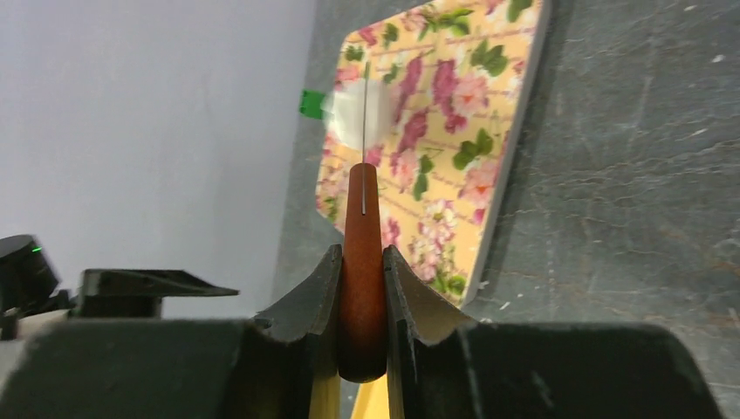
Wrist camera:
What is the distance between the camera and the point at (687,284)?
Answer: 14.3 cm
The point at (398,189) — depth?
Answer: 32.8 cm
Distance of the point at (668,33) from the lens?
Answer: 15.6 cm
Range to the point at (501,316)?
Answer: 22.1 cm
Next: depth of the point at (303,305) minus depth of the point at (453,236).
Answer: -17.4 cm
